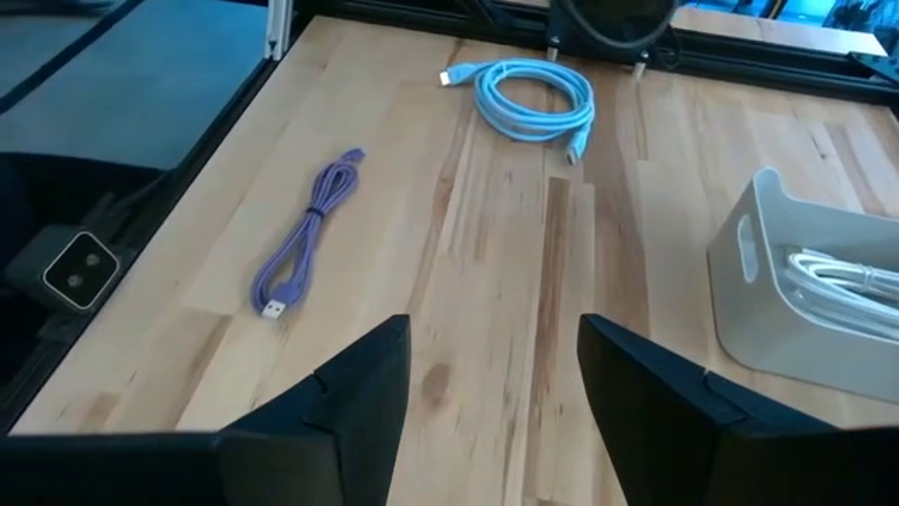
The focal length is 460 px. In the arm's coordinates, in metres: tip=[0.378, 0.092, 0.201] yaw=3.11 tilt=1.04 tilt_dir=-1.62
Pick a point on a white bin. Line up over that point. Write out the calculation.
White bin: pixel (784, 345)
Going straight down, the gripper lands at: (462, 503)
Offset right in the picture: about 0.210 m
Offset up in the picture: about 0.088 m
Picture right, in the arm's axes = (cos(yaw), sin(yaw)) = (cos(3.11), sin(3.11)) = (-1.000, 0.032)
Picture up, in the arm's axes = (-sin(yaw), cos(yaw)) = (-0.032, -1.000)
Move = offset right * picture right + offset up * picture up = 0.210 * (-1.000, 0.032) + 0.088 * (-0.032, -1.000) = (-0.213, -0.081) m
New position = tip + move = (0.378, 0.092) + (-0.213, -0.081) = (0.165, 0.011) m
Distance to move = sqrt((-0.213)^2 + (-0.081)^2) = 0.228 m
Lined up already (within 0.02 m)? 0.228 >= 0.02, so no
